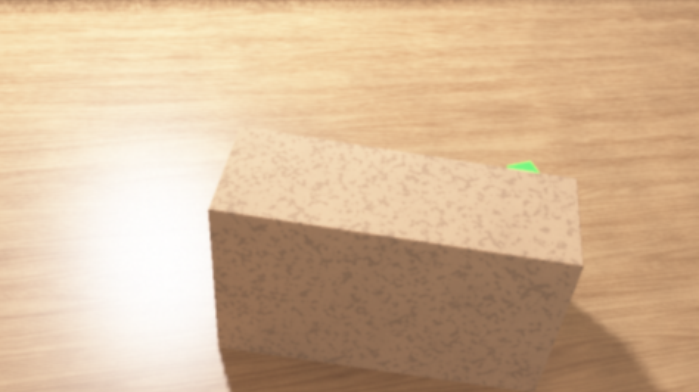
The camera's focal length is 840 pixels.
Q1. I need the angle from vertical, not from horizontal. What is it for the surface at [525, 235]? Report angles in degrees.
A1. 90

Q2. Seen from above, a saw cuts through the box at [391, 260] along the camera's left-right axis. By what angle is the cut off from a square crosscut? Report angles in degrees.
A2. 85

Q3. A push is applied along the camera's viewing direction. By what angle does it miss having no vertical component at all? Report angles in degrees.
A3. 42

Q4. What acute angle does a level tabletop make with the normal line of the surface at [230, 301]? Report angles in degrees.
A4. 0

